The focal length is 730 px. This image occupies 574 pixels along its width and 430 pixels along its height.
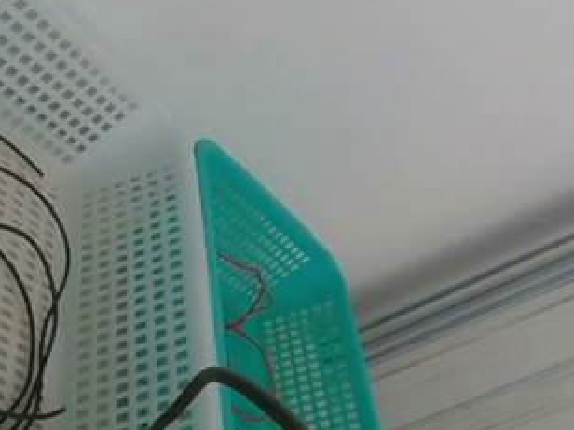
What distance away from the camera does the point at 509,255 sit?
36.22 inches

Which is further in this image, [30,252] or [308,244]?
[308,244]

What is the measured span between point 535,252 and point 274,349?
366 millimetres

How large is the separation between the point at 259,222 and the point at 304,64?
15.7 cm

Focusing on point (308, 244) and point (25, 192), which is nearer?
point (25, 192)

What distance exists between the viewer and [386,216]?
887 millimetres

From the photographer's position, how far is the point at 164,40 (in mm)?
644

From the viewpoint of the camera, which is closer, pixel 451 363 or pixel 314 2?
pixel 314 2

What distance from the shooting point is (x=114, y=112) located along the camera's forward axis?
57.1cm

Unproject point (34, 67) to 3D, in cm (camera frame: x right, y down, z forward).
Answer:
(-18.1, -10.6, 52.6)

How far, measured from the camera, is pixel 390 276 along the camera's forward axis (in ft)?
3.234

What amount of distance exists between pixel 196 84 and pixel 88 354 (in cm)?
29.6

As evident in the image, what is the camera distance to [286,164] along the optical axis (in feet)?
2.586

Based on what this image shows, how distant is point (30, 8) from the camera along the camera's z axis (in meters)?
0.498

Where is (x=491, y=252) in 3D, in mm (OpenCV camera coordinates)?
(266, 49, 939)

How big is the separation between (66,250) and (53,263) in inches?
0.66

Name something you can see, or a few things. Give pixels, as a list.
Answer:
- thin black wire (215, 375)

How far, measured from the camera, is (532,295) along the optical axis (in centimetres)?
88.8
